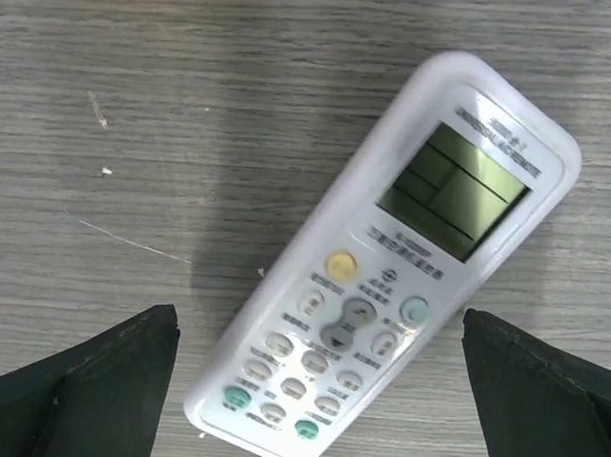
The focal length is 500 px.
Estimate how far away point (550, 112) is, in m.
0.135
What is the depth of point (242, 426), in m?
0.156
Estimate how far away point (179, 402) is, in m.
0.182
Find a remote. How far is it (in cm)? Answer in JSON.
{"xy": [461, 171], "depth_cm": 12.1}
